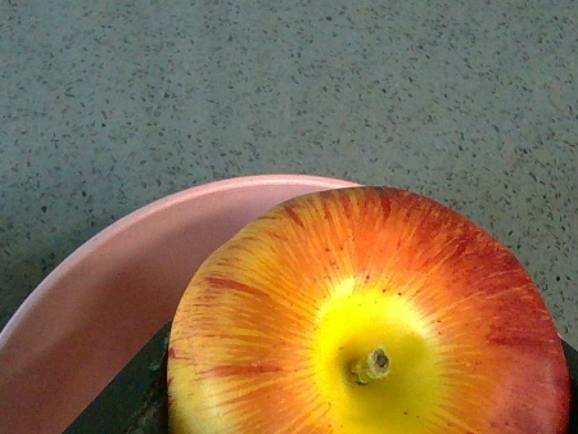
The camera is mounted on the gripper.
Prompt: camera to the point at (537, 45) longer than camera to the point at (378, 117)?
[A] No [B] Yes
Response: [B] Yes

Prompt: Does the point at (568, 40) fall at a range of less than 19 in from the camera?
[A] No [B] Yes
Response: [B] Yes

Prompt: Depth reading at the point at (516, 242)?
[A] 11 in [B] 8 in
Response: [B] 8 in

Prompt: depth from camera for the point at (523, 76)
[A] 9 in [B] 5 in [C] 17 in [D] 3 in
Response: [A] 9 in

Prompt: what is distance of the point at (1, 52) to the camera
[A] 2 in [B] 9 in [C] 4 in
Response: [B] 9 in

